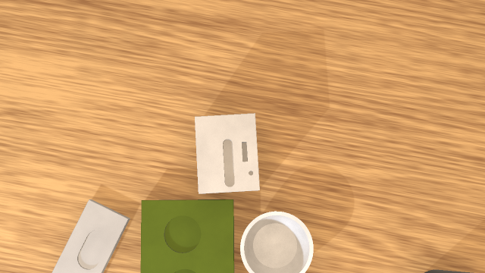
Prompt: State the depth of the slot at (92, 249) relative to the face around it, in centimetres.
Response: 0.3 cm

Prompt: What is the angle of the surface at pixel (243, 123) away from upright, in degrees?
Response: 90 degrees

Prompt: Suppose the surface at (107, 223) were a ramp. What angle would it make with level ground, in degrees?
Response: 0 degrees

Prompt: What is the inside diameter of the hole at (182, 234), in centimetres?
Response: 4.3 cm

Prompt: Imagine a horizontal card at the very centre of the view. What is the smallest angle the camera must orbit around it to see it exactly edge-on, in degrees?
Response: 84 degrees

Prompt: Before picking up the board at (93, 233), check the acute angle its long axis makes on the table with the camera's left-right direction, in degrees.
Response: 64 degrees

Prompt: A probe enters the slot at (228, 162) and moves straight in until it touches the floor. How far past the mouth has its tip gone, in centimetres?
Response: 0.7 cm

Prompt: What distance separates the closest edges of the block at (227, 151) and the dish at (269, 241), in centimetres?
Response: 2.7 cm

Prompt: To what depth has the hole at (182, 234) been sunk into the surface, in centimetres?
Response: 0.4 cm

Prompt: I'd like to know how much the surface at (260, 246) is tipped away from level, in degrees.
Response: 0 degrees

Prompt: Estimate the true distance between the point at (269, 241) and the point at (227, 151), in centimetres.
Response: 12.6 cm

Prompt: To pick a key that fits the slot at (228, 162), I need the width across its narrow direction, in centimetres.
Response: 1.1 cm

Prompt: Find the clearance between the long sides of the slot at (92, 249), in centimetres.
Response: 2.6 cm

